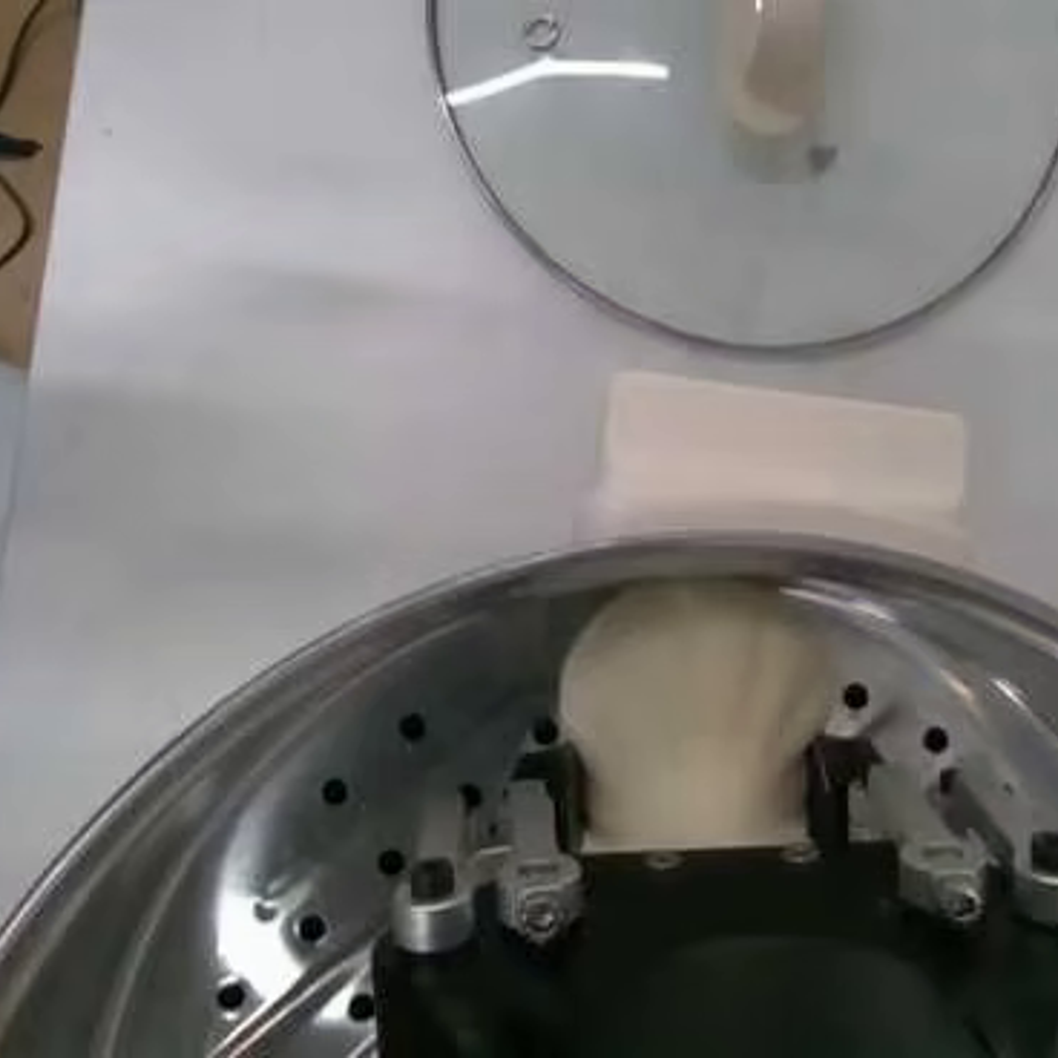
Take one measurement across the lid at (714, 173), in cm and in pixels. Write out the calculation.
Physical size ≈ 23.9 cm
Opposite edges: (478, 173), (1050, 173)
Size in pixels = 1050 - 478 = 572 px
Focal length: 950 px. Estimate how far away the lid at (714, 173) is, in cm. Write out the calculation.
Distance from the camera = focal length × physical size / size in pixels = 950 × 23.9 / 572 = 39.7 cm
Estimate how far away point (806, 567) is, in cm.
21.0
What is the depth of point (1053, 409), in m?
0.402
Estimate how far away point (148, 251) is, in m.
0.384
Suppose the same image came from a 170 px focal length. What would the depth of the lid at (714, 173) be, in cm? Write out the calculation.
Distance from the camera = focal length × physical size / size in pixels = 170 × 23.9 / 572 = 7.1 cm
